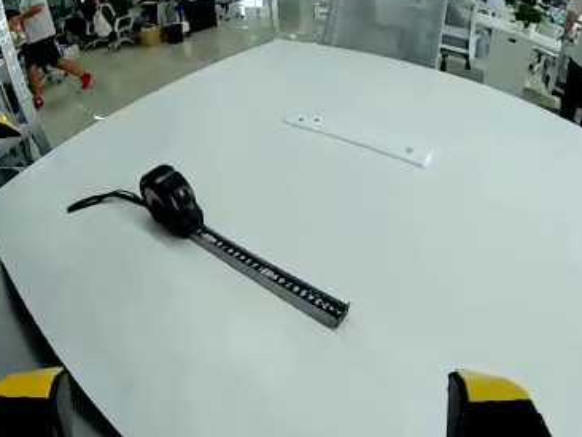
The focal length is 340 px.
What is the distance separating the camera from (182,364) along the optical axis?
12.27 inches

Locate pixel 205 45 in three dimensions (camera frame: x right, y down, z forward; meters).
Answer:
(-1.057, -2.282, 3.915)

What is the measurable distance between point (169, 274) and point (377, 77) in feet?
2.61

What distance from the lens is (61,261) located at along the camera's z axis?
1.335ft

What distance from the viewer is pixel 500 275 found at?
1.276 ft

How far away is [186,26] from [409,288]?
202.36 inches

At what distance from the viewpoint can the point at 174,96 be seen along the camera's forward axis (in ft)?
2.67

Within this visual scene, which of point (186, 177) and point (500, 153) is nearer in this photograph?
point (186, 177)

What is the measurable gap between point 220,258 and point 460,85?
890 mm

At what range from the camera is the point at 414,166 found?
0.56m

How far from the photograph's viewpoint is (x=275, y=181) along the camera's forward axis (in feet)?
1.74

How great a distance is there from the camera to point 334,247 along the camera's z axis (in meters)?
0.43

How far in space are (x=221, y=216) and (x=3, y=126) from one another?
34.3cm

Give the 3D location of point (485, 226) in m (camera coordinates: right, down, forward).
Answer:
(0.298, 0.012, 0.455)

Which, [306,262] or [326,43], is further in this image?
[326,43]

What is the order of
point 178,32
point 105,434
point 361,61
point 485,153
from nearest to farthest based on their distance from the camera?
point 105,434 < point 485,153 < point 361,61 < point 178,32

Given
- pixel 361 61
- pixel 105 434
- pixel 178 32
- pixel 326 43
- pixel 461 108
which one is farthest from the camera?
pixel 178 32

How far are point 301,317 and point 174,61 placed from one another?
13.007 ft

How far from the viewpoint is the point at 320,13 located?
462.8 centimetres

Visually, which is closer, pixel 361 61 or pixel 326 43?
pixel 361 61

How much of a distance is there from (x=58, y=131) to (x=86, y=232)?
9.336 feet

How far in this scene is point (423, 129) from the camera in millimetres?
662

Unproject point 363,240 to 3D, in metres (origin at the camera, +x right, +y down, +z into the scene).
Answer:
(0.096, 0.029, 0.439)
